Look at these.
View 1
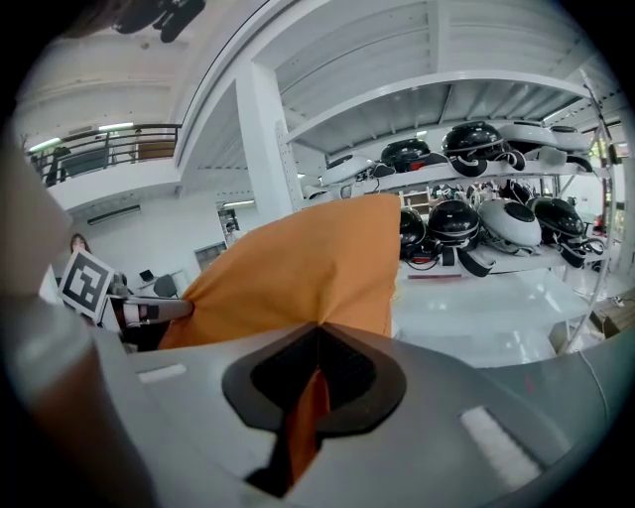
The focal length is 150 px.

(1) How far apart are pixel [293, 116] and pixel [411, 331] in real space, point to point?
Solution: Roughly 2.57 m
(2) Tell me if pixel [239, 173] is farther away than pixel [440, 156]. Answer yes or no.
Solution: Yes
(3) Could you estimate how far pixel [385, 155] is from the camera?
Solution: Roughly 0.72 m
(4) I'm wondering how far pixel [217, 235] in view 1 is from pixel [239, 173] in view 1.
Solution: Roughly 1.78 m
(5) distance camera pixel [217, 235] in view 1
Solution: Roughly 3.65 m
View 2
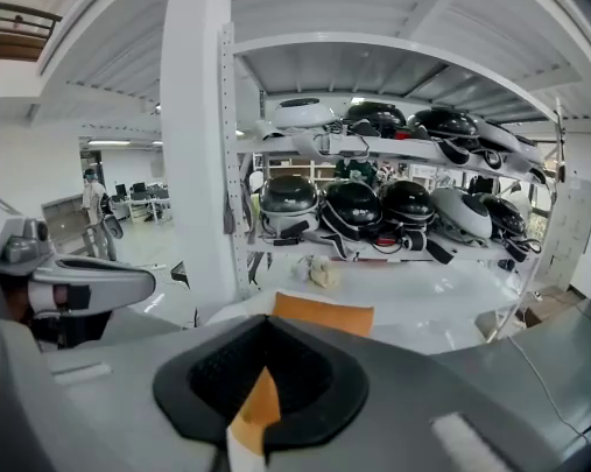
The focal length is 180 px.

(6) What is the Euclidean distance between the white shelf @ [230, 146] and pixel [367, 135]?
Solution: Roughly 0.52 m
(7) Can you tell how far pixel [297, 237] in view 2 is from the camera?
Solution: Roughly 0.70 m
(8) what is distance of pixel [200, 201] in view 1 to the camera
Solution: Roughly 3.25 m
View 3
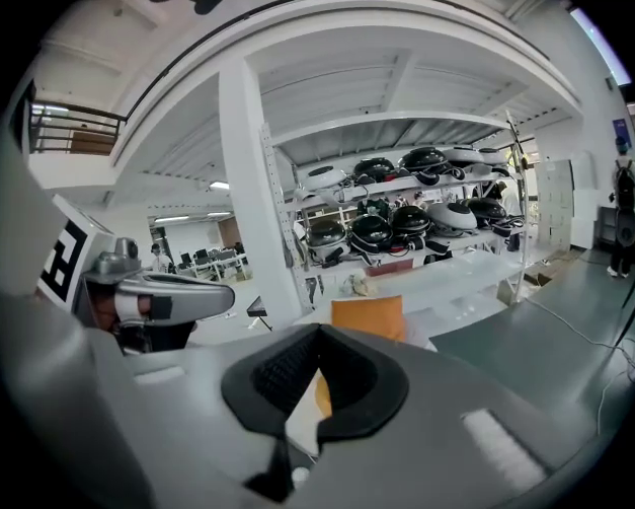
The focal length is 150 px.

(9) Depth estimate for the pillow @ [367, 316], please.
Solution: Roughly 0.73 m
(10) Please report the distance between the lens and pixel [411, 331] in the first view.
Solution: Roughly 0.71 m
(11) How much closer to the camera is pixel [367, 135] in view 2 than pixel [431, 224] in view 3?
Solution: 0.36 m
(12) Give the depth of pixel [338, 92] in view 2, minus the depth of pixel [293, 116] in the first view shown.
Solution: -0.67 m
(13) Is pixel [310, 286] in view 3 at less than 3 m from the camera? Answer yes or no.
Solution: Yes
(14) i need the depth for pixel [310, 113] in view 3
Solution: Roughly 1.68 m
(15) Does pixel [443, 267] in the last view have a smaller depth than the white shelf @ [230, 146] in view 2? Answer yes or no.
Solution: No
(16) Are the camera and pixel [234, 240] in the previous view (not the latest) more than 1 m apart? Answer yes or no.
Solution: No
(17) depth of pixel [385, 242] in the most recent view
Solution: Roughly 0.90 m
